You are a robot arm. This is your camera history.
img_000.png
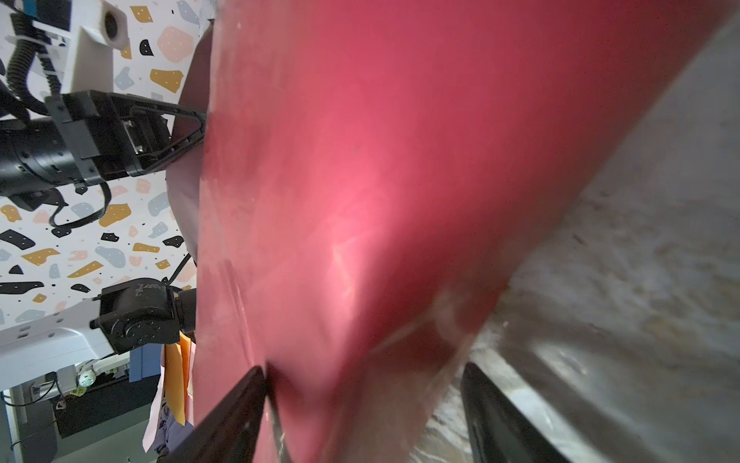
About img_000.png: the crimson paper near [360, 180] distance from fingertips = 7.4 cm
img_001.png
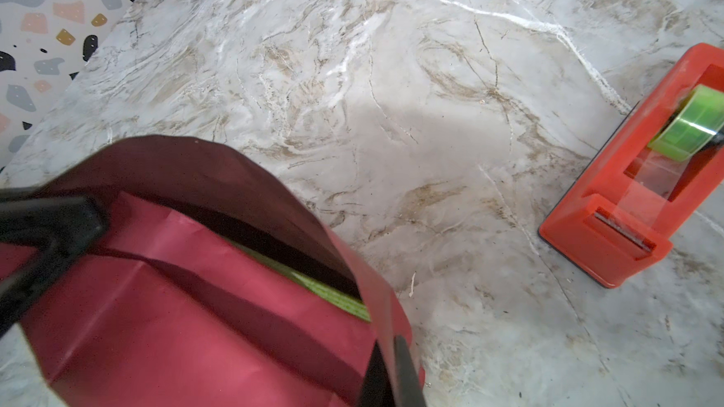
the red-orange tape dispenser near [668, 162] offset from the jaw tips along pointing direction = 9.3 cm
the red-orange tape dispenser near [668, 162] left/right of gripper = Right
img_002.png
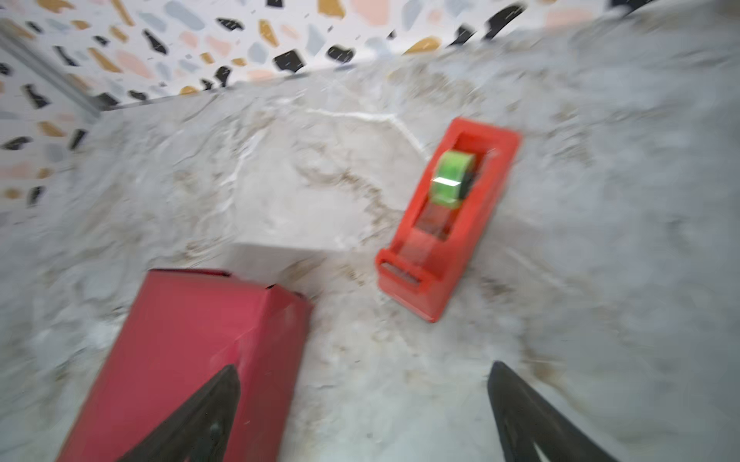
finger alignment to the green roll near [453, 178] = Right: 6.8 cm / up: 3.2 cm
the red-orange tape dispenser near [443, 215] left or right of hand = Right
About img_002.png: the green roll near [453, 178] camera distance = 19.2 cm
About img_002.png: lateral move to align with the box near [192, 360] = Left: 11.9 cm
